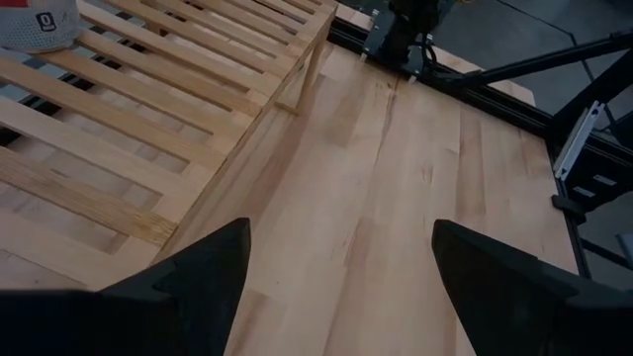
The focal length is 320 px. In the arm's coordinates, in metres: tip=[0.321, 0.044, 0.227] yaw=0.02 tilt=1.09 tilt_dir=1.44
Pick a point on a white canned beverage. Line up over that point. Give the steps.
White canned beverage: at (41, 29)
Going straight down, the gripper lands: below the image
Offset right in the image ≈ -0.172 m
Offset up in the image ≈ 0.133 m
Image right, in the arm's axes = (cos(yaw), sin(yaw)) = (cos(0.02), sin(0.02)) = (1.000, 0.020)
Image up, in the arm's axes = (-sin(yaw), cos(yaw)) = (-0.020, 1.000)
Move = offset right × image right + offset up × image up = -0.172 × (1.000, 0.020) + 0.133 × (-0.020, 1.000) = (-0.175, 0.130) m
Target = tip + move = (0.321, 0.044) + (-0.175, 0.130) = (0.146, 0.174) m
Distance to move = √((-0.175)² + 0.130²) = 0.218 m
Lined up to begin with (within 0.02 m)? 0.218 ≥ 0.02, so no
